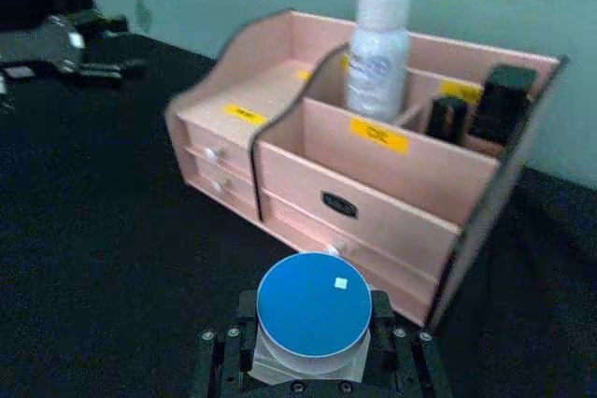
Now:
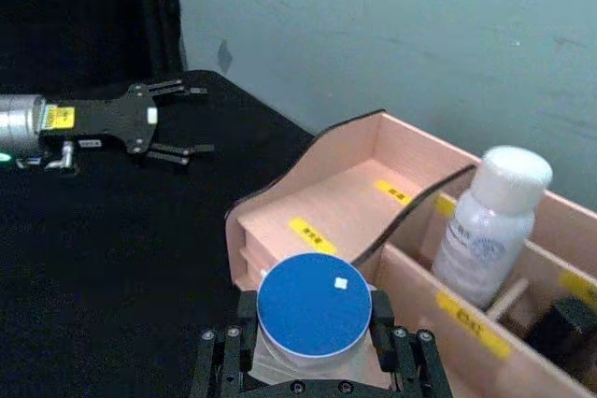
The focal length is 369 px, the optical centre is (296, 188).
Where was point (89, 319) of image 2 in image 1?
[55, 233]
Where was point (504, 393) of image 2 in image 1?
[413, 184]
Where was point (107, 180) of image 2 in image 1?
[46, 133]
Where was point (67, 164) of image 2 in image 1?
[3, 92]
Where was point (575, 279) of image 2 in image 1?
[451, 86]
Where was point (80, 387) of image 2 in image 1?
[60, 278]
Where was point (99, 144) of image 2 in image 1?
[29, 72]
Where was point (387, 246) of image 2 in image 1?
[306, 99]
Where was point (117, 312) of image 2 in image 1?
[81, 224]
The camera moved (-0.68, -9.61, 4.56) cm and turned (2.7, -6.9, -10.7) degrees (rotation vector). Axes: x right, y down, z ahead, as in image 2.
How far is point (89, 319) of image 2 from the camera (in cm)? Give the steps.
In image 1: (55, 233)
Lens distortion: small
With the camera's turn undone = (55, 233) rotated by (-2.7, 6.9, 10.7) degrees = (108, 208)
Parallax in y = 208 - 319 = -111 px
Pixels from centre = 208 - 188 = 20 px
Depth = (focal length * move down - pixels from centre * move ahead) / parallax = (369 * (-9.61) - 20 * 4.56) / (-111) = (-3546.09 - 91.2) / (-111) = -3637.29 / (-111) = 32.8 cm
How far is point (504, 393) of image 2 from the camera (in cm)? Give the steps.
In image 1: (413, 184)
Lens distortion: small
With the camera's turn undone = (413, 184) rotated by (-2.7, 6.9, 10.7) degrees = (461, 229)
Parallax in y = 229 - 393 = -164 px
Pixels from centre = 229 - 188 = 41 px
Depth = (focal length * move down - pixels from centre * move ahead) / parallax = (369 * (-9.61) - 41 * 4.56) / (-164) = (-3546.09 - 186.96) / (-164) = -3733.05 / (-164) = 22.8 cm
